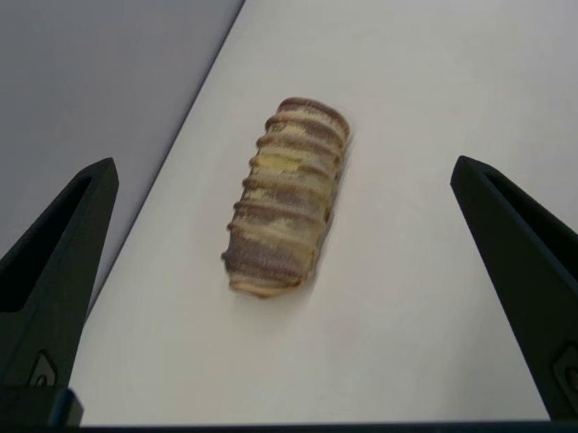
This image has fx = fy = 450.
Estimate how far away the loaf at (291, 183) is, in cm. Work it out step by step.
Real span ≈ 14.6 cm
Edges: (256, 295), (318, 101)
Apparent span = √((318 - 256)² + (295 - 101)²) = 204 px
Depth = focal length × real span / apparent span = 450 × 14.6 / 204 = 32.2 cm
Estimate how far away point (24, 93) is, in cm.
29.4
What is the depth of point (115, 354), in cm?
36.8
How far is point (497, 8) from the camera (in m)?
0.349
